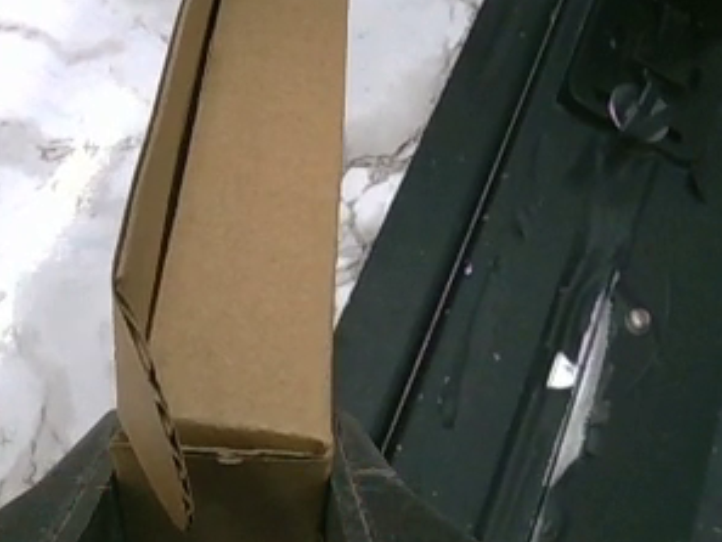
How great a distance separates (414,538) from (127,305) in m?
0.04

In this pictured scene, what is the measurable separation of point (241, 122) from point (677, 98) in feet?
1.15

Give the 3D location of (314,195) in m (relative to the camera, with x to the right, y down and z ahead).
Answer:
(-0.007, -0.011, 0.139)

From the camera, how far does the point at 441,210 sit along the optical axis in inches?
15.68

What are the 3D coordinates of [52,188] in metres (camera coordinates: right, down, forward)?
(-0.113, -0.030, 0.342)

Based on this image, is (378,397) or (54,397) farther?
(378,397)

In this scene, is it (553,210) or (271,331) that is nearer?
(271,331)

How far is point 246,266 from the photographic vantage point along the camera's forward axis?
12.7cm

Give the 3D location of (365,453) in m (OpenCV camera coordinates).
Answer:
(0.000, 0.023, 0.122)

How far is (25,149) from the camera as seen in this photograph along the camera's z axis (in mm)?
344

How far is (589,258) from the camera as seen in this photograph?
412 mm

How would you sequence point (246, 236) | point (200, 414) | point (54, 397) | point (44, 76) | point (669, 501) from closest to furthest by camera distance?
point (200, 414) → point (246, 236) → point (54, 397) → point (44, 76) → point (669, 501)

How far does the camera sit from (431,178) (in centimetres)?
40.2

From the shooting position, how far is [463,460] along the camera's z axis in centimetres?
36.1

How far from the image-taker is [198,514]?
11.8 cm

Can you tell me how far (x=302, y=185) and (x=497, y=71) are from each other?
12.23 inches

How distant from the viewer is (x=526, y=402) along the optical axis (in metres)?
0.38

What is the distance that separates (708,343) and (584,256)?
64 mm

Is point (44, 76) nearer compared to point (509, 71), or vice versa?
point (44, 76)

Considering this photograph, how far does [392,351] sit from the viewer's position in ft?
1.21

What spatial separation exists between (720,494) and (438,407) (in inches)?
4.84

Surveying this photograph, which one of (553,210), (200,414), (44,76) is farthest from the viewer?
(553,210)

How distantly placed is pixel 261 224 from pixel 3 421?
21.2 centimetres
